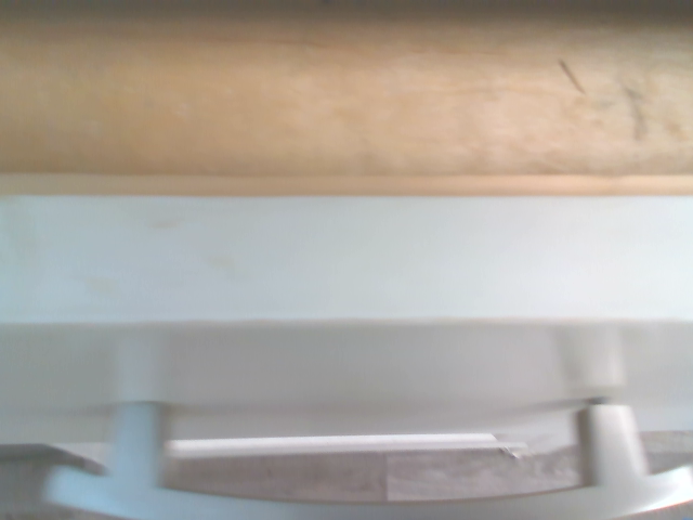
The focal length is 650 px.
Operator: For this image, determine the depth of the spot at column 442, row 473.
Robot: About 88.7 cm
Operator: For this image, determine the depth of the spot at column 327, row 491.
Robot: About 87.2 cm
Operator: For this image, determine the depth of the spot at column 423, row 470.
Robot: About 88.7 cm
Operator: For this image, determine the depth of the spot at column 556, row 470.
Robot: About 89.8 cm
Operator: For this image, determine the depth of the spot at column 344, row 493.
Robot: About 87.2 cm
